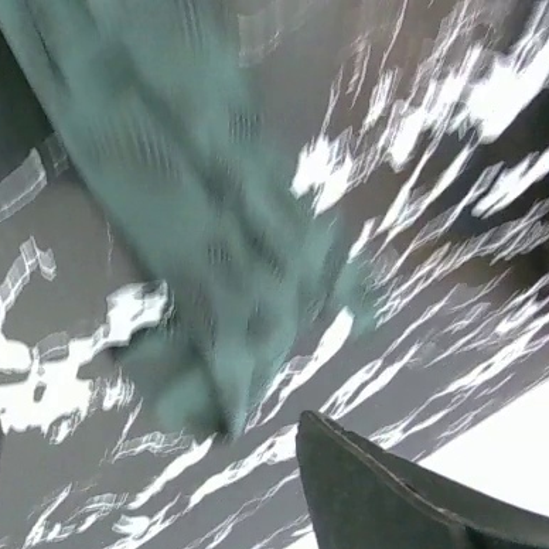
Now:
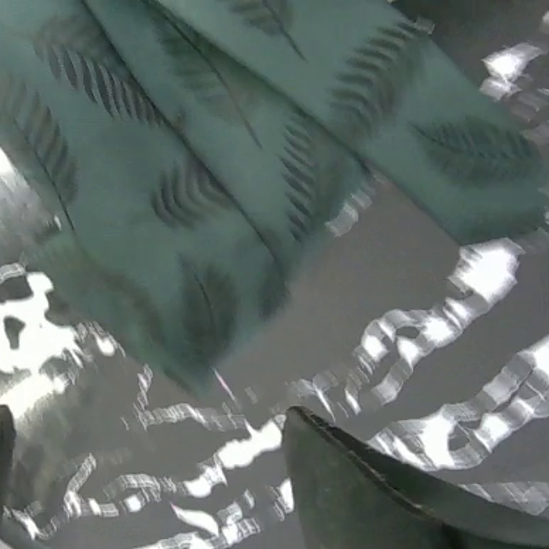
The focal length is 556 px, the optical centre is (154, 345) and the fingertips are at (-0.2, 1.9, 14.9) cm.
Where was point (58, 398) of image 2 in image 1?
[55, 447]
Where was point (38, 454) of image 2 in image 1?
[22, 497]
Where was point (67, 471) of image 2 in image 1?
[45, 502]
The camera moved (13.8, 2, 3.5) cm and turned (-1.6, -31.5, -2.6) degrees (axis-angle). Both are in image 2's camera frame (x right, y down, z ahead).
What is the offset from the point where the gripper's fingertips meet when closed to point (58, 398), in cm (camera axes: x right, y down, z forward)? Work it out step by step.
Same point in image 1: (55, 447)
Lens distortion: small
With the camera's turn undone = (55, 447) rotated by (1.6, 31.5, 2.6) degrees = (367, 438)
Disparity in x = 367 - 58 = 309 px
Pixels from centre = 367 - 154 = 213 px
Depth = (focal length × move right - pixels from centre × move ahead) / disparity = (556 × 13.8 - 213 × 3.5) / 309 = (7672.8 - 745.5) / 309 = 6927.3 / 309 = 22.4 cm
Right of the camera = (x - centre x) × depth / focal length = (58 - 154) × 22.4 / 556 = -3.9 cm
Down from the camera = (y - centre y) × depth / focal length = (398 - 345) × 22.4 / 556 = 2.1 cm
Offset = (right, down, depth) - fingertips = (-3.9, 2.1, 22.4) - (-0.2, 1.9, 14.9) = (-3.7, 0.2, 7.5) cm
Between the fingers? no
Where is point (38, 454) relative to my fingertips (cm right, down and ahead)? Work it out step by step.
Same point in image 1: (22, 497)
Lens distortion: small
With the camera's turn undone = (22, 497) rotated by (1.6, 31.5, 2.6) degrees = (329, 484)
Disparity in x = 329 - 38 = 291 px
Pixels from centre = 329 - 154 = 175 px
Depth = (focal length × move right - pixels from centre × move ahead) / disparity = (556 × 13.8 - 175 × 3.5) / 291 = (7672.8 - 612.5) / 291 = 7060.3 / 291 = 24.3 cm
Right of the camera = (x - centre x) × depth / focal length = (38 - 154) × 24.3 / 556 = -5.1 cm
Down from the camera = (y - centre y) × depth / focal length = (454 - 345) × 24.3 / 556 = 4.8 cm
Offset = (right, down, depth) - fingertips = (-5.1, 4.8, 24.3) - (-0.2, 1.9, 14.9) = (-4.9, 2.9, 9.4) cm
Between the fingers? no
